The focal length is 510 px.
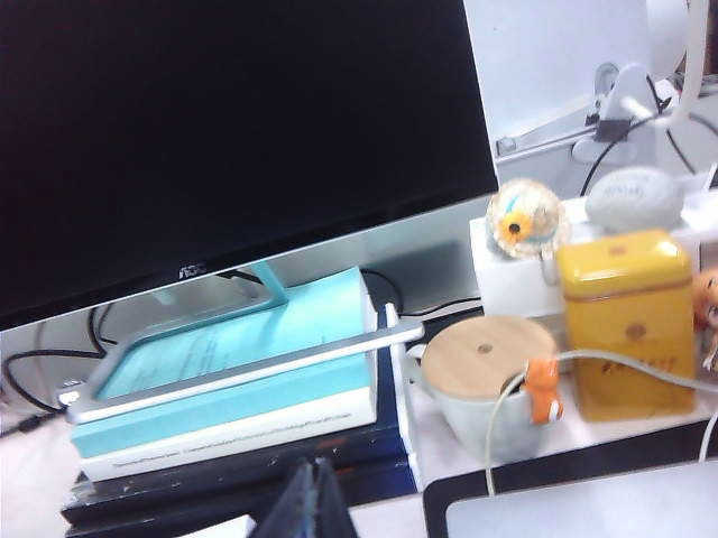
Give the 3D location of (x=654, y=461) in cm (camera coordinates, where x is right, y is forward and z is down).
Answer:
(20.5, 36.3, 13.7)

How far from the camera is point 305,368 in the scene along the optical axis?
16.47 inches

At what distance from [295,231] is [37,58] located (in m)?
0.222

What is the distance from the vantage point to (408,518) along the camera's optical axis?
0.377 m

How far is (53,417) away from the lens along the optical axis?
65.3cm

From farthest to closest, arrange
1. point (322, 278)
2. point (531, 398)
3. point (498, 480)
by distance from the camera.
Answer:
point (322, 278), point (498, 480), point (531, 398)

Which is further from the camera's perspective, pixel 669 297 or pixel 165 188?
pixel 165 188

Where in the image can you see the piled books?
(237, 392)

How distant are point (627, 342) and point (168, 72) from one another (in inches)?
15.33

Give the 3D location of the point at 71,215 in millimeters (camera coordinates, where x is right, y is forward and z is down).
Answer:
(-236, 412, -42)

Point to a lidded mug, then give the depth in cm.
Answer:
[488,382], 36.8 cm

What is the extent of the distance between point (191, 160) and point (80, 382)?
42.9 centimetres

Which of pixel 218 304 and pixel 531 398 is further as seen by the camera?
pixel 218 304

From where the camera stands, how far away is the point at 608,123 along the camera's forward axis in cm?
62.9

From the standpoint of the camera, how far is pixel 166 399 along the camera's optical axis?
423mm

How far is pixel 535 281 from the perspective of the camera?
43.4cm

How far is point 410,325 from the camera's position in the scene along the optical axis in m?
0.428

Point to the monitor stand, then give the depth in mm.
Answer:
[256,371], 422 mm

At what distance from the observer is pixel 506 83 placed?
61.3cm

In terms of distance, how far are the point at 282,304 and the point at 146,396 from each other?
15.9 cm
